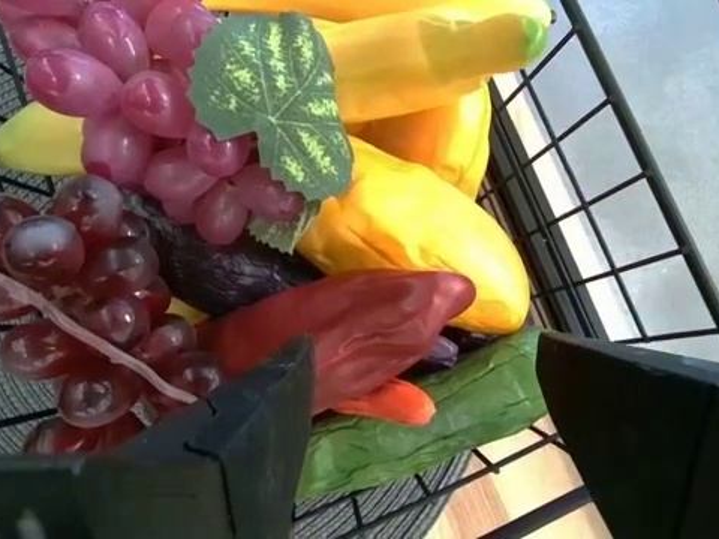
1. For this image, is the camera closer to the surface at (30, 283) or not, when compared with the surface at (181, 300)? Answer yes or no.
Yes.
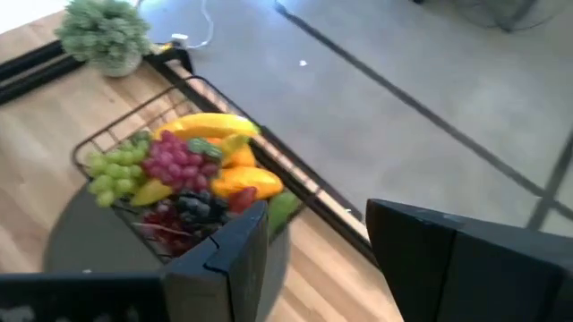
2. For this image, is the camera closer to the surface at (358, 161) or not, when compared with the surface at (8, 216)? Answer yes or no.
No.
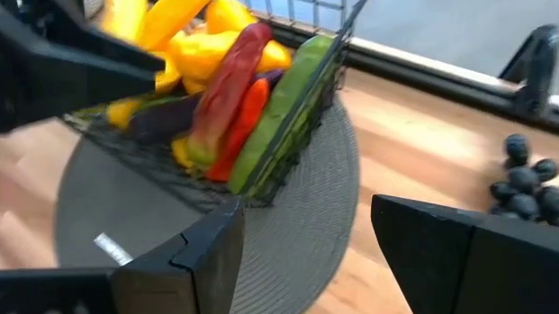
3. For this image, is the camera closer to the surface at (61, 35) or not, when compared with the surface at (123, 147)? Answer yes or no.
Yes.
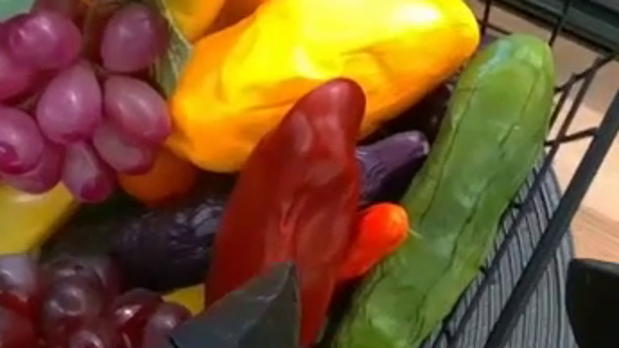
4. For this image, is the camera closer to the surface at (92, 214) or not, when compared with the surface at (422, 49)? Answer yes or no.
No.
